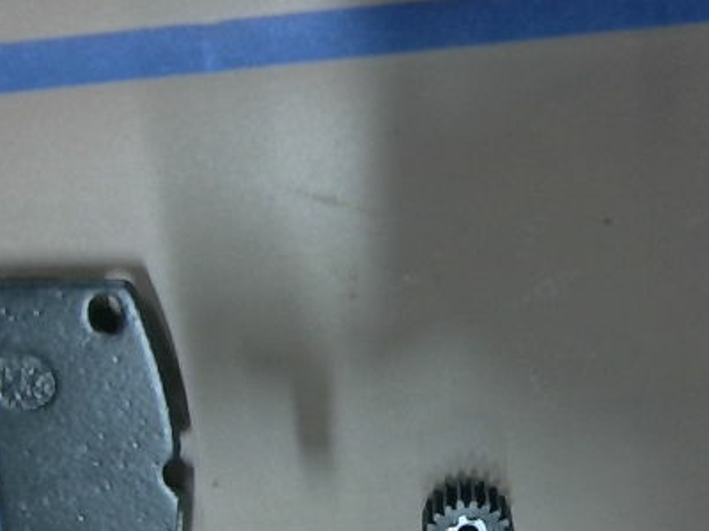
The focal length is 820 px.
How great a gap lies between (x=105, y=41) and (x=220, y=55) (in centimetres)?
2.4

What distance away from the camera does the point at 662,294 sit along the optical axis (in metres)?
0.18

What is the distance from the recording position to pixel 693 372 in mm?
185

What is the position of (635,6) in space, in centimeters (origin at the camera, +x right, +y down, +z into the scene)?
(5.9, -5.4, 16.9)

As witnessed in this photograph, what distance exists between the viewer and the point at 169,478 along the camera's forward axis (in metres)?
0.19

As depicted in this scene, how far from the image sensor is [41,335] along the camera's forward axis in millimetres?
185

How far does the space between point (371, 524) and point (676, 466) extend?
0.07 metres

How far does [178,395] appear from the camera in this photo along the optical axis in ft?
0.64

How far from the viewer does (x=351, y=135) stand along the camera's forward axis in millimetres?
179

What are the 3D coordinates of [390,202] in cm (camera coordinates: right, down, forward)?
(0.8, -1.4, 18.2)

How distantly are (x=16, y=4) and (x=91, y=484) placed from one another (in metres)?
0.10

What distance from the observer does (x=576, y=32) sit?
17.1cm

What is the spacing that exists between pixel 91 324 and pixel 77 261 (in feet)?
0.05

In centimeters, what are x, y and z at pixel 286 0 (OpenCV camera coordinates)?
(-1.4, -5.5, 17.5)

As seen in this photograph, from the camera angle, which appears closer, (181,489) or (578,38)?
(578,38)

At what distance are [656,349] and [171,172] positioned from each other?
0.381ft

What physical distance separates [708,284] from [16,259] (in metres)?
0.15

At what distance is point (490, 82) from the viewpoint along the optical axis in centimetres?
17.5

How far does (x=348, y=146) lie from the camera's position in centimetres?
18.0
